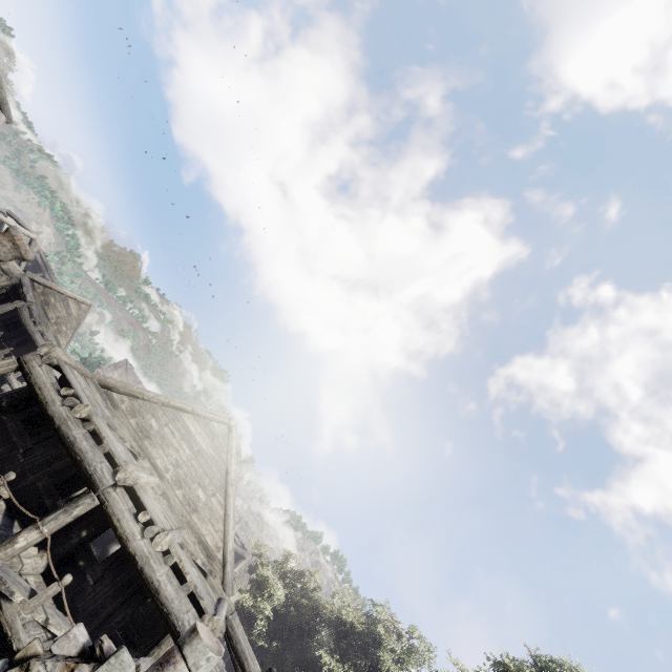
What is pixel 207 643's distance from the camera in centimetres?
400

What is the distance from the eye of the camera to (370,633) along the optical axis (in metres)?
16.9

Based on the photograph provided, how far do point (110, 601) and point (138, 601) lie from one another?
2.16ft

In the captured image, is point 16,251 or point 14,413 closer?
point 16,251

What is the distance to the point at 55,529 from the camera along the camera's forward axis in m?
7.55

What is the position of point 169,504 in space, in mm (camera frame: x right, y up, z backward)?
(-5232, -5298, -10562)

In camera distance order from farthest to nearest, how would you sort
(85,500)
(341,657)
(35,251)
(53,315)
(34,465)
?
(35,251) → (53,315) → (341,657) → (34,465) → (85,500)

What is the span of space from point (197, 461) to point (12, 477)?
4.87 meters

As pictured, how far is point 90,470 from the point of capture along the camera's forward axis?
8383 mm

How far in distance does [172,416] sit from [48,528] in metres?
4.97

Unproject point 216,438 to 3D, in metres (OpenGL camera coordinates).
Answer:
(-4.35, -3.74, -12.27)

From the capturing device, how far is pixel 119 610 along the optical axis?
8781 mm

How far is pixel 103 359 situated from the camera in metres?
45.1

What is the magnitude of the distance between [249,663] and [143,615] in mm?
14587

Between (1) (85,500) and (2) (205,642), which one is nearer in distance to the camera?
(2) (205,642)

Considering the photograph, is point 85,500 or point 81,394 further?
point 81,394

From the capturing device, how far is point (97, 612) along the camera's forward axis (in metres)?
8.65

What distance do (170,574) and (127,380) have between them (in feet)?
122

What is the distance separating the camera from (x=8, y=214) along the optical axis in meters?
30.0

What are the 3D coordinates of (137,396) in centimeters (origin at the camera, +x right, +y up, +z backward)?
(-720, -218, -1216)

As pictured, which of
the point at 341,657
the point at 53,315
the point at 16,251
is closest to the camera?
the point at 16,251

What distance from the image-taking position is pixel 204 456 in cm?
1180

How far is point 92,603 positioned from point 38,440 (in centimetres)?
481
